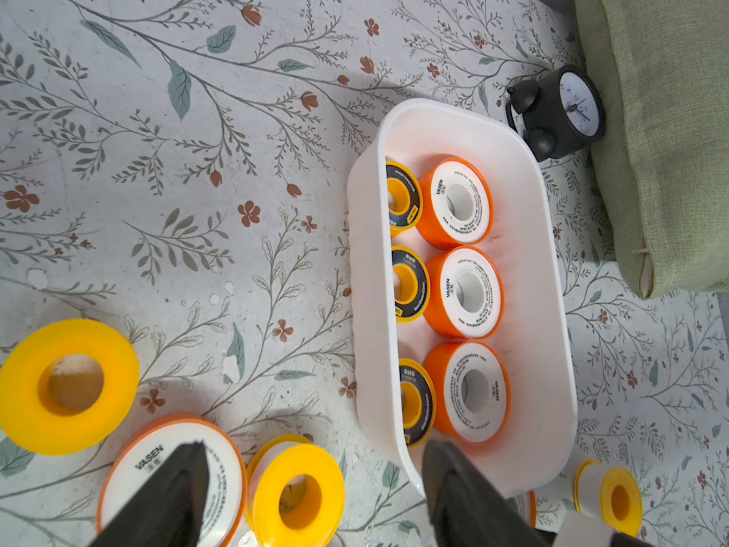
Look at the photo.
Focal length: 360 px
- fingertips to the yellow spool at x=297, y=501 along approach axis (cm): 7.9
- left or right the yellow spool at x=297, y=501: left
